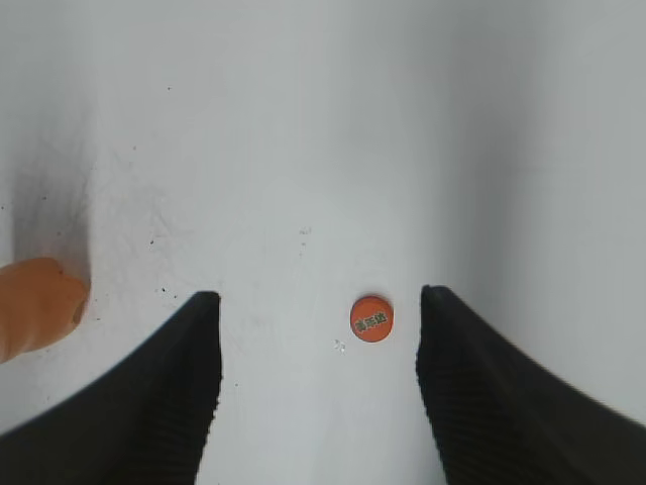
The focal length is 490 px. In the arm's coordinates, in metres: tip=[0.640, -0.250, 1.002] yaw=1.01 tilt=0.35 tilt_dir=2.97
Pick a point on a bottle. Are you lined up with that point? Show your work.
Bottle: at (41, 298)
Going straight down, the gripper lands at: (357, 226)
Gap right in the image ~ -0.202 m
Gap up in the image ~ -0.044 m
Image right, in the arm's axes = (cos(yaw), sin(yaw)) = (cos(1.01), sin(1.01)) = (0.532, 0.847)
Image up, in the arm's axes = (-sin(yaw), cos(yaw)) = (-0.847, 0.532)
Move = gap right * image right + gap up * image up = -0.202 * (0.532, 0.847) + (-0.044) * (-0.847, 0.532) = (-0.070, -0.195) m
New position = tip + move = (0.640, -0.250) + (-0.070, -0.195) = (0.570, -0.445) m
Distance to move = sqrt((-0.070)**2 + (-0.195)**2) = 0.207 m
Lined up (within 0.02 m)? 0.207 >= 0.02, so no
